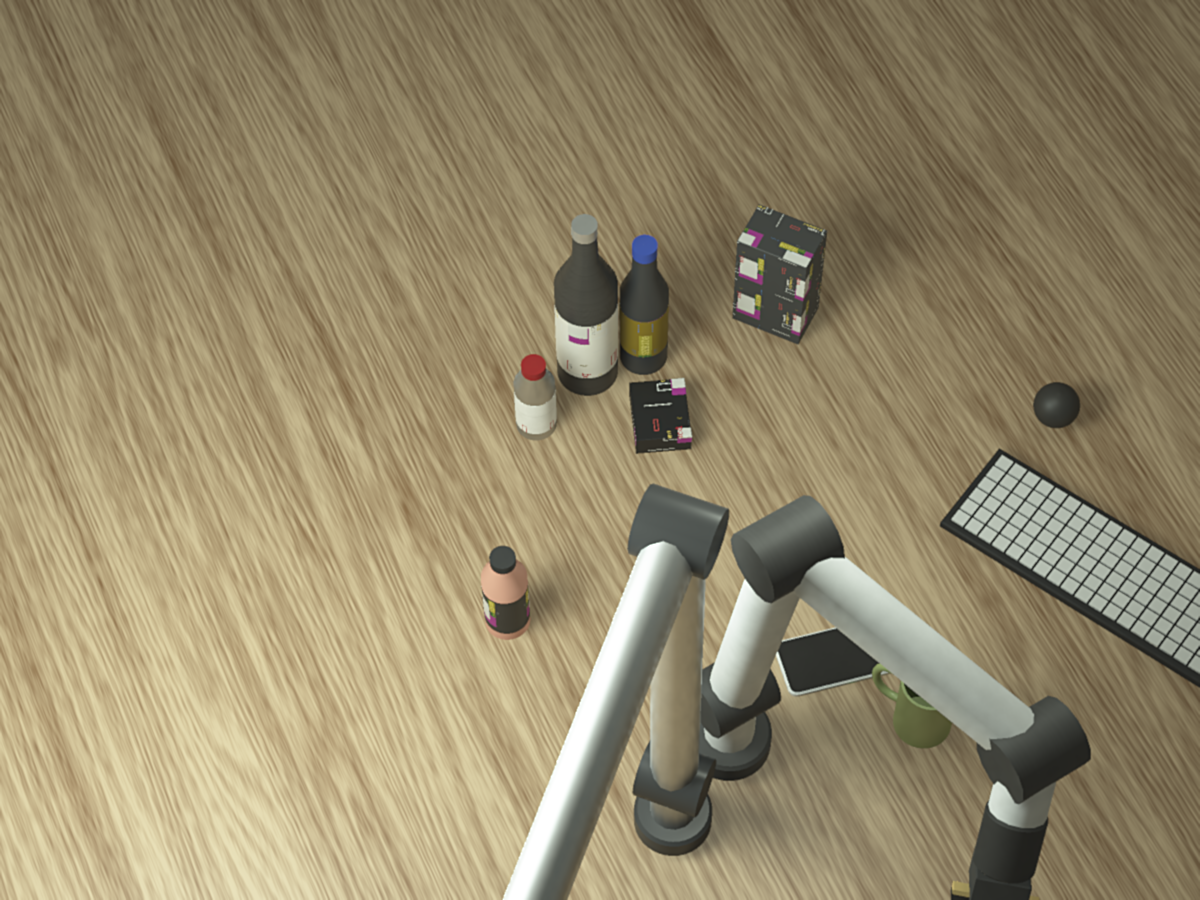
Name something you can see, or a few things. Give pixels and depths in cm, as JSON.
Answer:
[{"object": "bottle", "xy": [505, 594], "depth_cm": 285.9}, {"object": "keyboard", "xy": [1084, 560], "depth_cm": 297.9}]

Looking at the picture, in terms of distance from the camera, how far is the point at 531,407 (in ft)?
9.939

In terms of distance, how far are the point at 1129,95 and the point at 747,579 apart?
1.272 meters

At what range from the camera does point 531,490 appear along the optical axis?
3056mm

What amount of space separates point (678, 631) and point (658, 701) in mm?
174

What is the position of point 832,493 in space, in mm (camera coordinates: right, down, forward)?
(280, 52, 3050)

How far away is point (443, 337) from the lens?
317.4cm

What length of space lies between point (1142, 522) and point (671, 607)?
1.008 metres

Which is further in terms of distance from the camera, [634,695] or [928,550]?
[928,550]

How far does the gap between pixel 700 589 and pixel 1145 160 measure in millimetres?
1283

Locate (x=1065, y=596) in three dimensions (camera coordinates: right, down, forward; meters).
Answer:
(0.544, 0.171, 2.958)

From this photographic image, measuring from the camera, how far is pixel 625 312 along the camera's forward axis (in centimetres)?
304.4

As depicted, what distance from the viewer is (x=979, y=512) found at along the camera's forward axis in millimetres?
3015

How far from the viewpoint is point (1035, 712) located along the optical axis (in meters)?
2.398

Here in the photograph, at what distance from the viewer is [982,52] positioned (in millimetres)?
3411

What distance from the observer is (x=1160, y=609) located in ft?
9.660

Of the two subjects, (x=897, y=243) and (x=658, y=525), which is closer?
(x=658, y=525)
